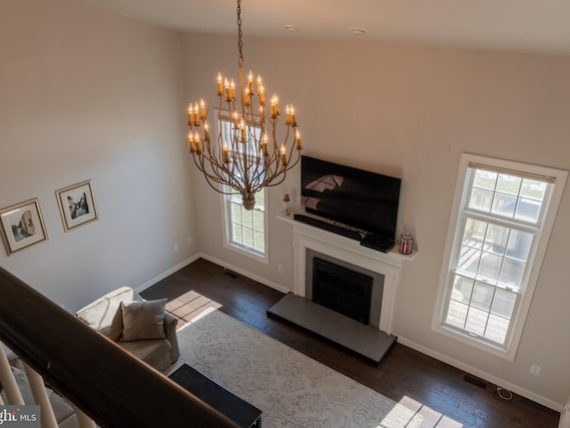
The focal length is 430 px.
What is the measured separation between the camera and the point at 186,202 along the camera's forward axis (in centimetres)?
729

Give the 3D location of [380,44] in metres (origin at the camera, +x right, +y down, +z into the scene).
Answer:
(1.03, -1.83, 4.67)

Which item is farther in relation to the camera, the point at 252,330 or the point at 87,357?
the point at 252,330

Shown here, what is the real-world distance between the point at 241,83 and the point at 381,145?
232cm

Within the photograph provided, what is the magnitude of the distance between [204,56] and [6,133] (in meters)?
2.72

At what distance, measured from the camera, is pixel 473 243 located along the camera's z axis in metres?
4.93

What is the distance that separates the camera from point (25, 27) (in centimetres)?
466

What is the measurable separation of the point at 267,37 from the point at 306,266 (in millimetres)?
3163

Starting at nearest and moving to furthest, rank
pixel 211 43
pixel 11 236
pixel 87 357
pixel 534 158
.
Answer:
pixel 87 357 < pixel 534 158 < pixel 11 236 < pixel 211 43

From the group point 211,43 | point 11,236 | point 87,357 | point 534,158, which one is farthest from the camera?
point 211,43

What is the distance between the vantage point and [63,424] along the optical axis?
216 cm

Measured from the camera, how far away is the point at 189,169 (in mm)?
7146

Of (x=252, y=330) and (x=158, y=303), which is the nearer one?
(x=158, y=303)

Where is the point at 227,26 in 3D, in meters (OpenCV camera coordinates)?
(-0.67, -2.21, 5.12)

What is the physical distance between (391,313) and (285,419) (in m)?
1.94

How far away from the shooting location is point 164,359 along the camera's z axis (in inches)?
205

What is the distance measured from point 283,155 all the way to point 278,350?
3.43 meters

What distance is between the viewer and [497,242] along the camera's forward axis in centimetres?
476

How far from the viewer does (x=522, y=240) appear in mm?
4587

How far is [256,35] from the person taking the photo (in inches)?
217

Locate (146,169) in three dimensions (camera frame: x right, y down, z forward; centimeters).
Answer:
(-204, -65, 644)

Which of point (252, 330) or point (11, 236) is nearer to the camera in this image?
point (11, 236)

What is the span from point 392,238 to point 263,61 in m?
2.80
